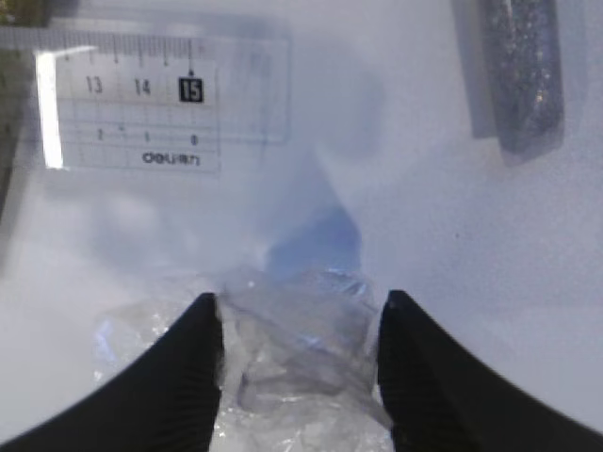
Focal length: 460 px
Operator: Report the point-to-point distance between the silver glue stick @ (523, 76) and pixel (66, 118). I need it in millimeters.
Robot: Approx. 101 millimeters.
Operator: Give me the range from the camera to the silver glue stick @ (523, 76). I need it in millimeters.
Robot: Approx. 97 millimeters.
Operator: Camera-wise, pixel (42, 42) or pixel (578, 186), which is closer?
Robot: Pixel (42, 42).
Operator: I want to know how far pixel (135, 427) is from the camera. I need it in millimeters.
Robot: Approx. 65 millimeters.
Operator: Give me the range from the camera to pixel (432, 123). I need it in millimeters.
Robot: Approx. 113 millimeters.
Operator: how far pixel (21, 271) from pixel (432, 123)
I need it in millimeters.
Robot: Approx. 123 millimeters.
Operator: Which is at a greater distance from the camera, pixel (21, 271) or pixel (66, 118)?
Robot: Pixel (21, 271).
